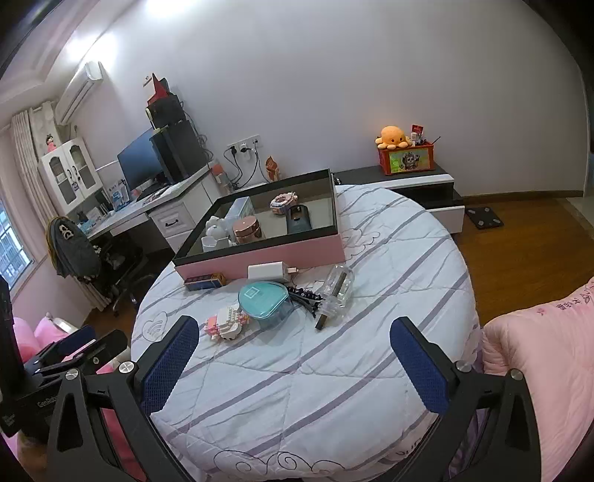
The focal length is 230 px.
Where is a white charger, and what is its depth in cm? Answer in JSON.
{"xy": [269, 271], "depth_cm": 29.9}
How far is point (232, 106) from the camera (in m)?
1.251
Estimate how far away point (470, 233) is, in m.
1.167
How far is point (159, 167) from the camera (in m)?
1.413
